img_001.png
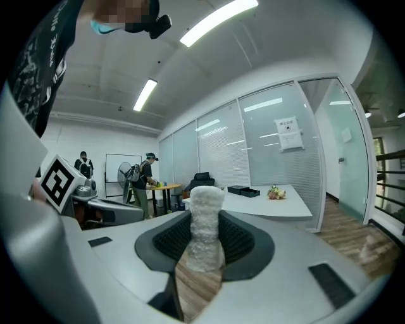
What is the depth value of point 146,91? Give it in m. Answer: Approx. 1.74 m
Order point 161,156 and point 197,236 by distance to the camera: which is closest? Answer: Point 197,236
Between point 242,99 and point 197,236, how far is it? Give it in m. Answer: Approx. 2.14 m
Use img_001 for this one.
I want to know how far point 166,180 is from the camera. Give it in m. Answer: Approx. 3.33 m
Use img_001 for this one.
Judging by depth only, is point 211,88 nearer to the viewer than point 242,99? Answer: No
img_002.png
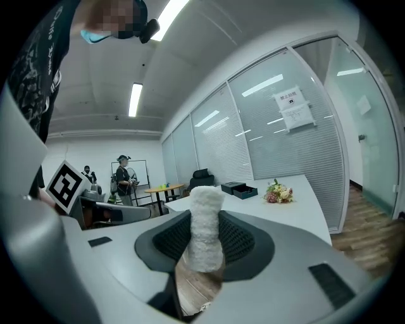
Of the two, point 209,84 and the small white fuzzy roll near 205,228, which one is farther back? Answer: Point 209,84
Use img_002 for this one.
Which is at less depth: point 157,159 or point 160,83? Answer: Point 160,83
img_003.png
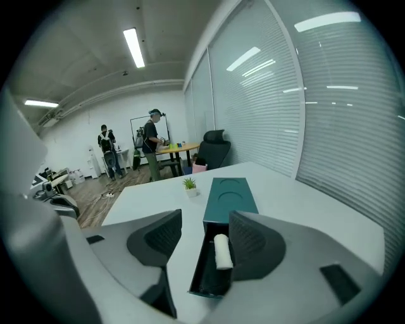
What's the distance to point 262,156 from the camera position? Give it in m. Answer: Approx. 0.70 m
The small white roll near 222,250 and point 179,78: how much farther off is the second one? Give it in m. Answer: Approx. 2.65 m
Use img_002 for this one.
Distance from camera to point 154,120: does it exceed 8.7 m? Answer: No
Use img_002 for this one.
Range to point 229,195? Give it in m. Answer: Approx. 0.76 m
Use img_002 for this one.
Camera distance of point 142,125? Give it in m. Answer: Approx. 3.54 m
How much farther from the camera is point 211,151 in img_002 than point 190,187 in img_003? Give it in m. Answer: 1.35 m
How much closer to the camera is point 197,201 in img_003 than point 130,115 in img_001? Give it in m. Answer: 2.67 m
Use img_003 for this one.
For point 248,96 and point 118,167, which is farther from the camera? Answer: Point 118,167
